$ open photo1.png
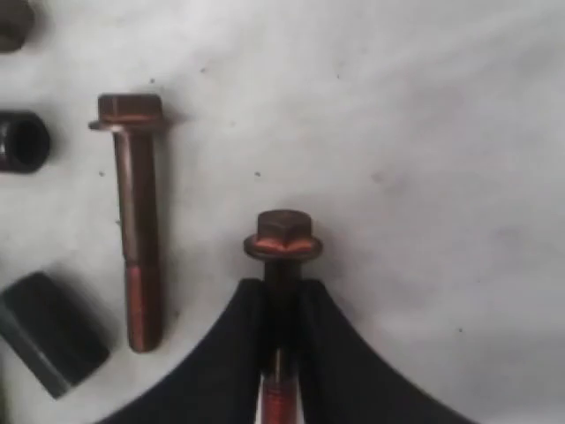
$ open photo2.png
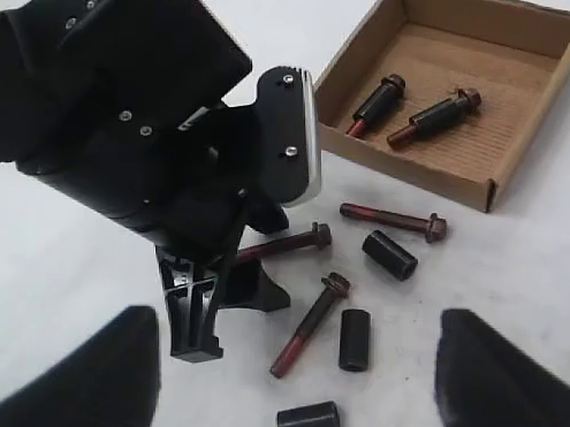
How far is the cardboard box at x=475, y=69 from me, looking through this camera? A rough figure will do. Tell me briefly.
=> Roughly 43 cm from the viewpoint.
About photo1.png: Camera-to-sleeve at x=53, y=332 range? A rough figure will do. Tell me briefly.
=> 12 cm from the camera.
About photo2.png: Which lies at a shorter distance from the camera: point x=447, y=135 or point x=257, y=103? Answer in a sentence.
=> The nearer one is point x=257, y=103.
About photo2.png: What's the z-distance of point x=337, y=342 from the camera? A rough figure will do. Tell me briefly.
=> 35 cm from the camera.
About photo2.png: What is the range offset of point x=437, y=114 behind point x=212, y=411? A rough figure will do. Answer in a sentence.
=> It's 5 cm farther away.
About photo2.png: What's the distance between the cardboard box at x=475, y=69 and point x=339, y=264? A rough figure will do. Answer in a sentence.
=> I'd say 19 cm.
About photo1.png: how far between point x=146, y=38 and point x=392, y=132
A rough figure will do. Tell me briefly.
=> About 7 cm apart.
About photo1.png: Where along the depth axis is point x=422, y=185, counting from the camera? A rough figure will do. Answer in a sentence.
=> Point x=422, y=185 sits about 11 cm away.
